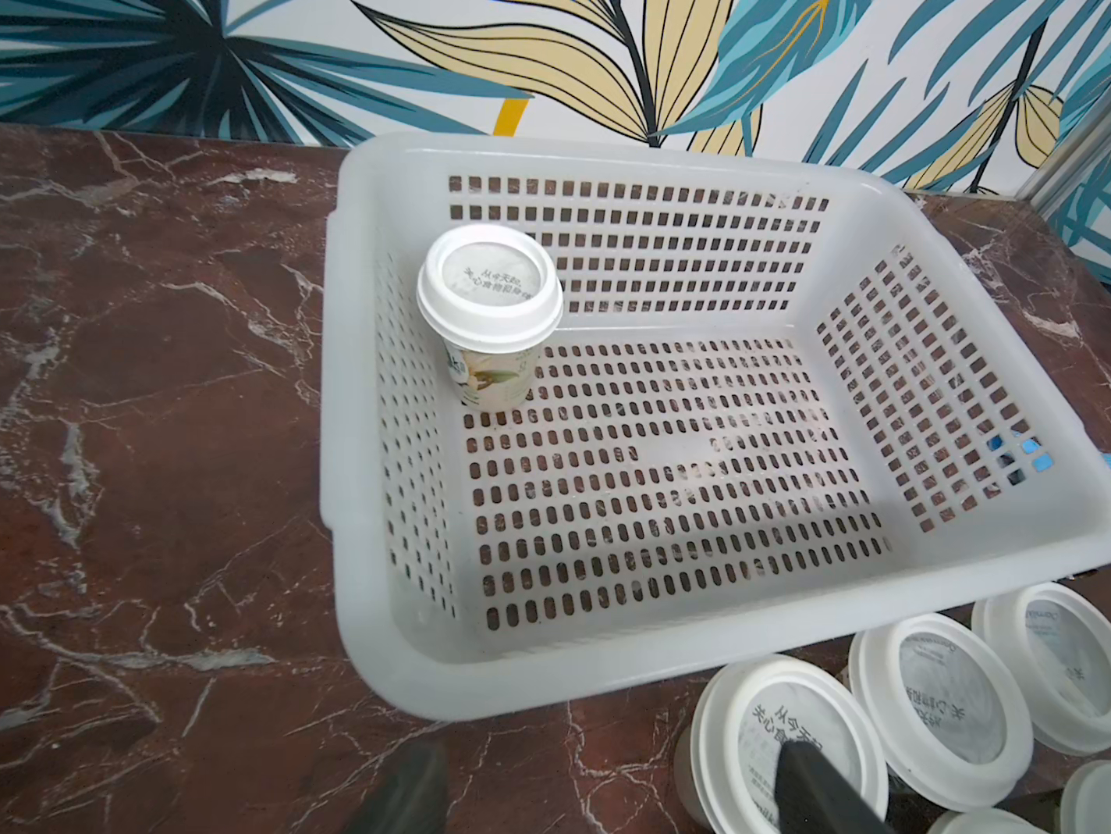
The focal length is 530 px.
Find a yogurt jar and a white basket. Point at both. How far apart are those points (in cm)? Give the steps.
Yogurt jar: at (488, 281), depth: about 26.8 cm
White basket: at (795, 457), depth: about 35.7 cm
Offset across the image: about 20.5 cm
Depth offset = 35.7 - 26.8 = 8.9 cm
Total distance = sqrt(offset across the image^2 + depth offset^2) = sqrt(20.5^2 + 8.9^2) = 22.3 cm
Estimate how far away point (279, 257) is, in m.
0.348
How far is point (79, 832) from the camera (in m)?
0.195
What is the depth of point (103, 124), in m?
0.393
